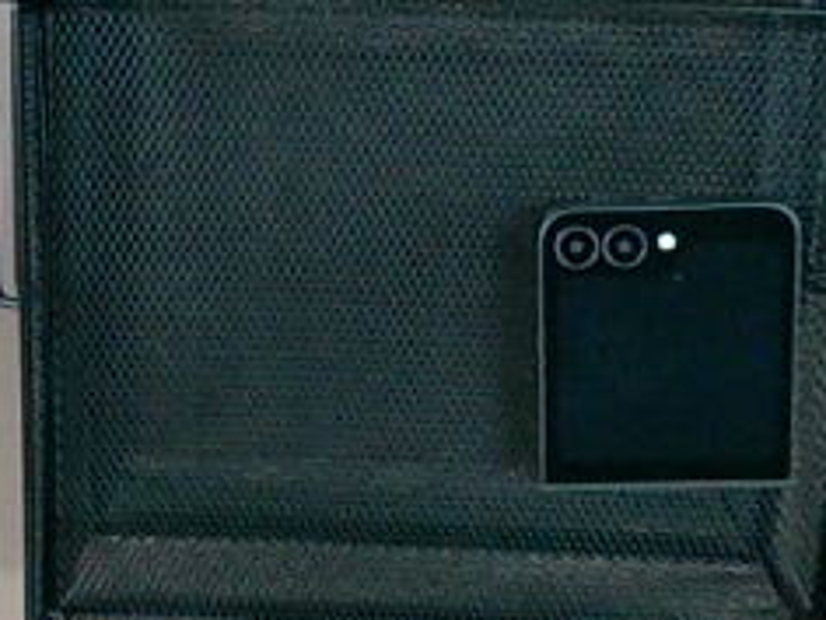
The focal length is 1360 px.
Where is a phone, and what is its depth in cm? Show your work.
Pixel: (670, 302)
Edge pixels: (670, 204), (670, 481)
Apparent span = 481 - 204 = 277 px
Real span ≈ 7.9 cm
Distance from the camera = focal length · real span / apparent span = 1360 · 7.9 / 277 = 38.8 cm
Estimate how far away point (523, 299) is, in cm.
40.6
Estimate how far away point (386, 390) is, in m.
0.520
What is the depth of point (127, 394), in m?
0.529
